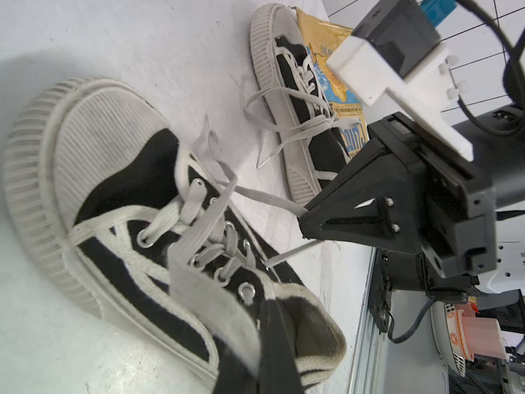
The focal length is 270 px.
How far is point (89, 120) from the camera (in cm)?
12.4
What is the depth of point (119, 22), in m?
0.19
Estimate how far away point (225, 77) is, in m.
0.27
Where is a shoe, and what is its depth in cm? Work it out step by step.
Location: (112, 195)
Edge pixels: (14, 122), (326, 378)
Apparent size = √((326 - 14)² + (378 - 122)²) = 404 px
Real size ≈ 18.9 cm
Depth = focal length × real size / apparent size = 270 × 18.9 / 404 = 12.6 cm
